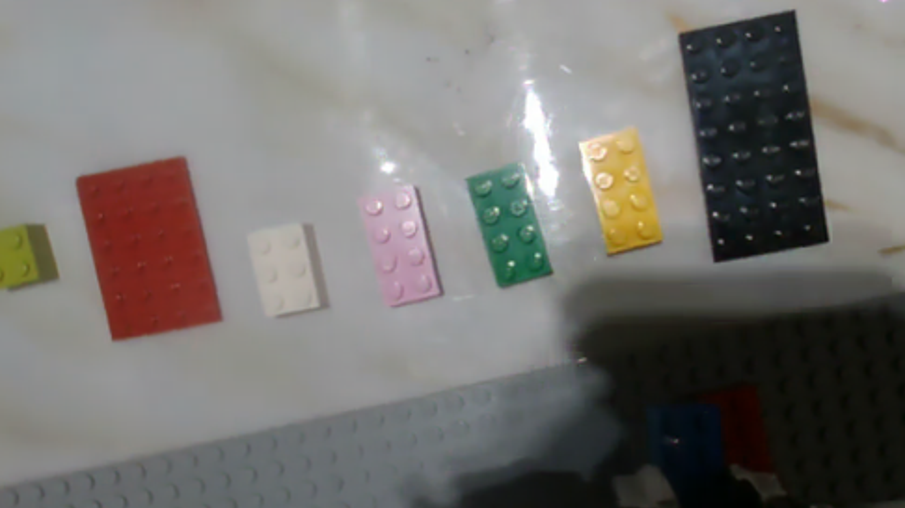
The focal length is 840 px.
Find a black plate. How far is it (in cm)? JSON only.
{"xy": [755, 136], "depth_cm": 23.4}
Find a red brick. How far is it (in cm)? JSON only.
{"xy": [742, 427], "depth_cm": 23.3}
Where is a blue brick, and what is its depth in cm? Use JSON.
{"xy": [688, 436], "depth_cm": 21.0}
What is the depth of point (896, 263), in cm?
23.8
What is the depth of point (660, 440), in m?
0.21
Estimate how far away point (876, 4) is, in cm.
23.2
